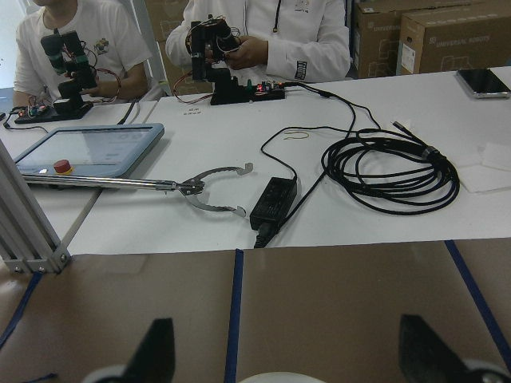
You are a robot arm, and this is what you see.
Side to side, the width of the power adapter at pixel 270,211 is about 5.0 cm.
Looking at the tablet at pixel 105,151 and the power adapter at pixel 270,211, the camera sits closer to the power adapter.
